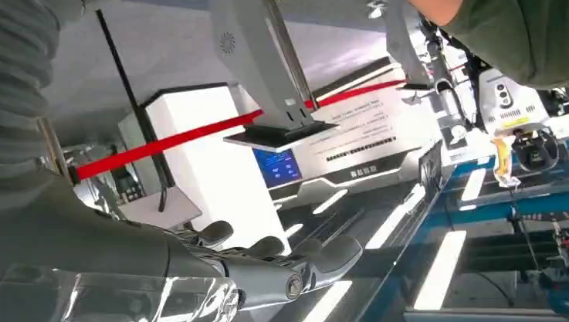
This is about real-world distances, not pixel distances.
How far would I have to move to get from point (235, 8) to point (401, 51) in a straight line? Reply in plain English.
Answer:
It's about 6.2 feet.
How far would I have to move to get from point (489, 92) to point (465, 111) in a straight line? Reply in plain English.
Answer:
It's about 0.7 feet.
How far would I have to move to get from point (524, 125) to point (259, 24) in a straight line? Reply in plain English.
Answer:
It's about 4.7 feet.
